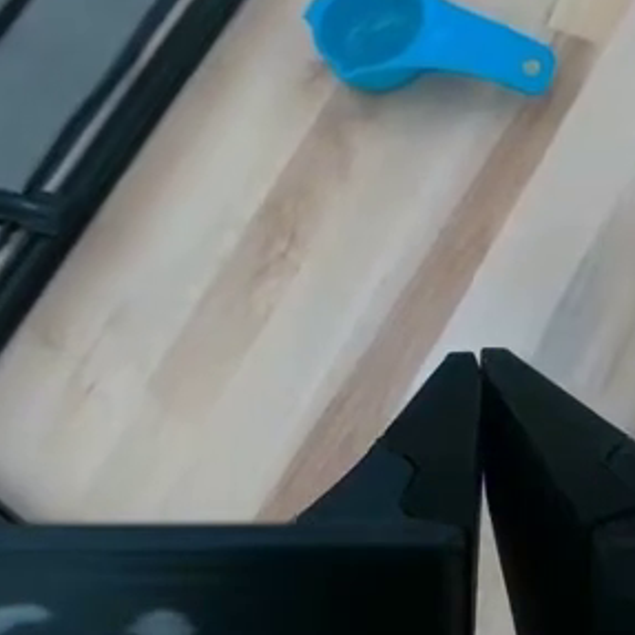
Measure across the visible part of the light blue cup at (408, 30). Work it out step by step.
Real size: about 11.6 cm
Opposite edges: (312, 28), (520, 33)
Apparent size = sqrt((520 - 312)^2 + (33 - 28)^2) = 208 px
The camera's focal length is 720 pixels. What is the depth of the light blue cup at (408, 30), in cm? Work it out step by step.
Depth = focal length * real size / apparent size = 720 * 11.6 / 208 = 40.2 cm
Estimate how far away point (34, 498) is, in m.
0.378
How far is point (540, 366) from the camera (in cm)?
34.4
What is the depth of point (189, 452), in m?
0.368
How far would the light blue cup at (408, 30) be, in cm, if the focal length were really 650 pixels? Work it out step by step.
Depth = focal length * real size / apparent size = 650 * 11.6 / 208 = 36.2 cm
